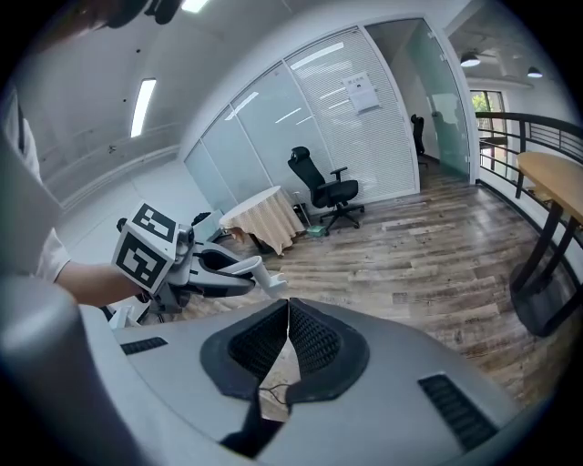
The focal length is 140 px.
| point (395, 184) distance from viewpoint (meters) | 1.6 |
| point (200, 160) depth (meters) | 2.6 |
| point (315, 132)/point (222, 283) farther from lens | point (315, 132) |
| viewer distance to point (272, 253) (meters) | 1.9 |
| point (383, 179) distance to camera (meters) | 1.6 |
| estimated depth of point (402, 183) (meters) | 1.5 |
